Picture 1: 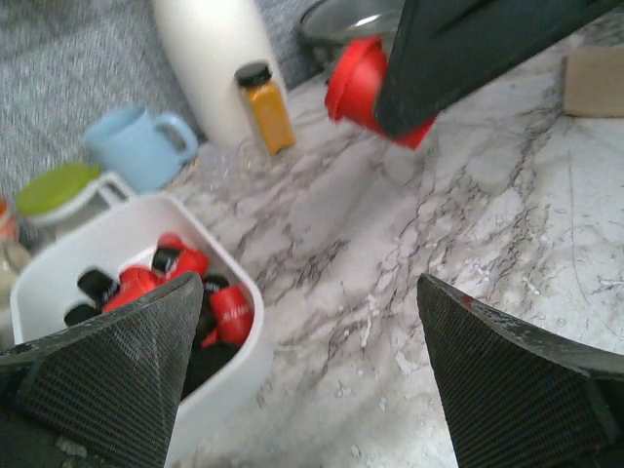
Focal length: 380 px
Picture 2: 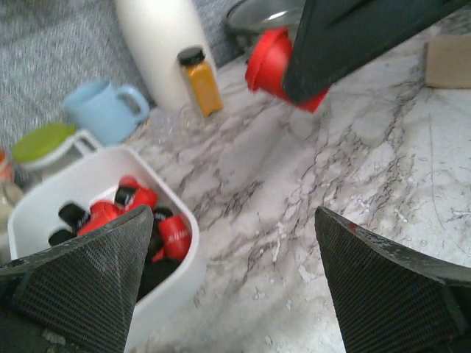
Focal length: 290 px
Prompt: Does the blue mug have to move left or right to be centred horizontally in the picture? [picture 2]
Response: right

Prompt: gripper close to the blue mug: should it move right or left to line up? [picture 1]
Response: left

